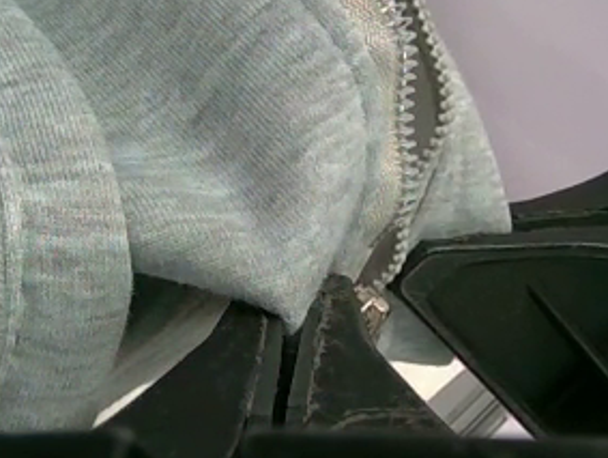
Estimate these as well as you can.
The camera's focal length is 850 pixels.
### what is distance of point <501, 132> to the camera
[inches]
26.7 inches

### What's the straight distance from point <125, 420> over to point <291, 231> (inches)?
2.2 inches

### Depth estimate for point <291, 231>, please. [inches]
5.2 inches

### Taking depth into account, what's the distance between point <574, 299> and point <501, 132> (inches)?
20.0 inches

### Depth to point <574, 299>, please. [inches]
7.5 inches

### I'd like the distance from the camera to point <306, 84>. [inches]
5.4 inches

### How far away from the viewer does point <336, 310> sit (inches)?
4.7 inches

